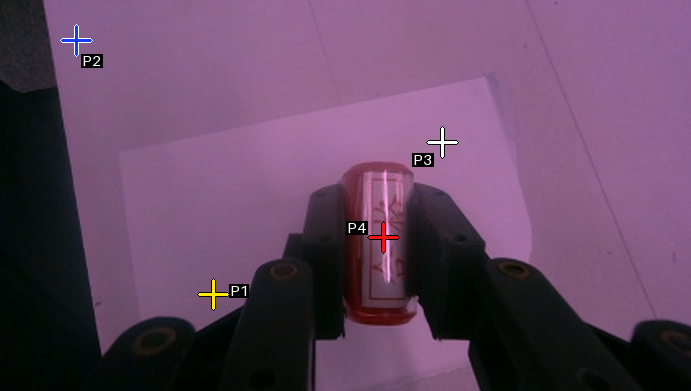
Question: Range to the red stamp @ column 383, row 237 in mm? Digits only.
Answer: 89

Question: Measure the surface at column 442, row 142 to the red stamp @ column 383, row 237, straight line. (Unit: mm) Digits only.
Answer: 67

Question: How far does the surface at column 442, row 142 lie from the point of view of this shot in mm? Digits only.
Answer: 141

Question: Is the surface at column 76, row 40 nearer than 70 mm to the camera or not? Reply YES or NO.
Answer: NO

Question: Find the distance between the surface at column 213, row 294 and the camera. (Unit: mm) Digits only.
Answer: 128

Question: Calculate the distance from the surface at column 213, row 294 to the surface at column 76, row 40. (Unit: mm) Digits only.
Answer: 117

